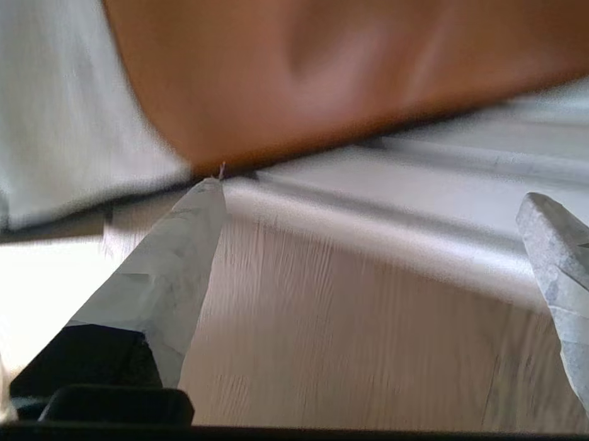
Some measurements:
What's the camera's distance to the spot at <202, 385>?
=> The camera is 55.4 centimetres from the spot at <202, 385>.
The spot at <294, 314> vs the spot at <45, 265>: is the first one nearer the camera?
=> yes
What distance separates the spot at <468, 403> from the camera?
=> Close to 30.8 centimetres.
